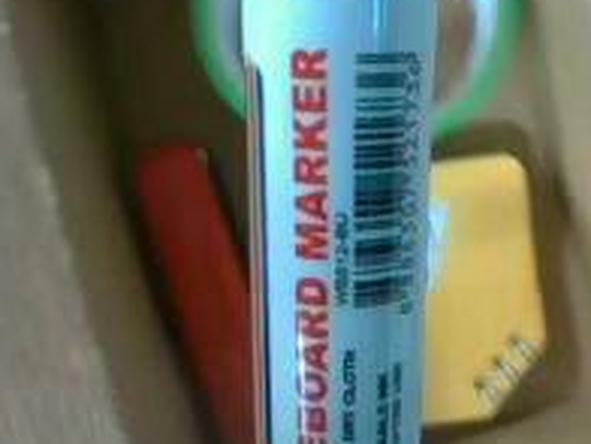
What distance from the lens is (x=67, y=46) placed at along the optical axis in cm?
28.6

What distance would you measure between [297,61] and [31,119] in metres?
0.166

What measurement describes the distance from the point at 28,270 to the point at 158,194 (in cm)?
7.1

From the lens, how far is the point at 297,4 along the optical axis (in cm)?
7.3

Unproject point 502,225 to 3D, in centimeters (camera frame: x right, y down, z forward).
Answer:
(6.5, 0.1, 30.3)

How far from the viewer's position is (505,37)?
266mm

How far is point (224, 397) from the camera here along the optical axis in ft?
0.962

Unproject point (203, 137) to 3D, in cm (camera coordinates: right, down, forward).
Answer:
(-3.0, -2.8, 32.2)

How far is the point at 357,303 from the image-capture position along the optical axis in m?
0.079

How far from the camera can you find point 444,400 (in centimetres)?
30.4

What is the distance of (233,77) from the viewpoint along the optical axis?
272 millimetres

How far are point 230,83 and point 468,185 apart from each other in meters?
0.083

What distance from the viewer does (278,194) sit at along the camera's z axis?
79 millimetres

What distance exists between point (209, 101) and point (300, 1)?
0.251 meters

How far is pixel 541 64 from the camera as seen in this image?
0.938 feet

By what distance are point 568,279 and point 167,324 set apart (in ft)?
0.418

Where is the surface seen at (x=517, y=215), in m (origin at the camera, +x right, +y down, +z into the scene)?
(0.069, -0.002, 0.303)
